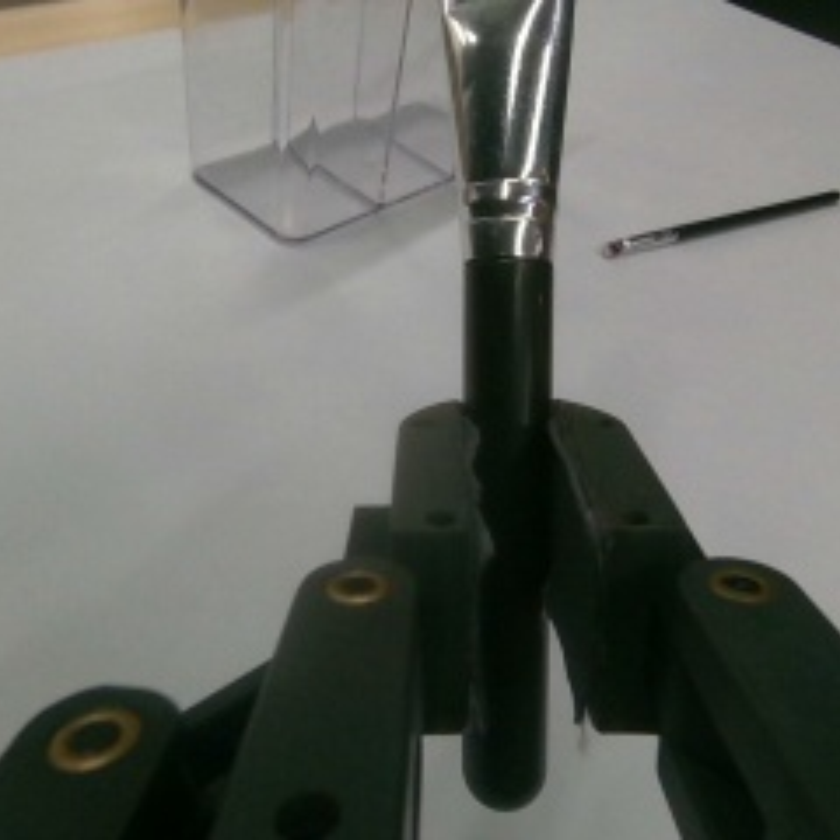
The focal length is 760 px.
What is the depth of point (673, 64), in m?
0.444
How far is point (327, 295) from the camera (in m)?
0.241
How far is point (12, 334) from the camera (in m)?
0.206
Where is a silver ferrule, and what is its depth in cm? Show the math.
Location: (509, 141)
Opposite edges: (460, 129), (561, 129)
Span in pixels = 561 - 460 = 101 px
Actual span: about 1.1 cm
Distance = focal length * actual span / span in pixels = 760 * 1.1 / 101 = 8.3 cm
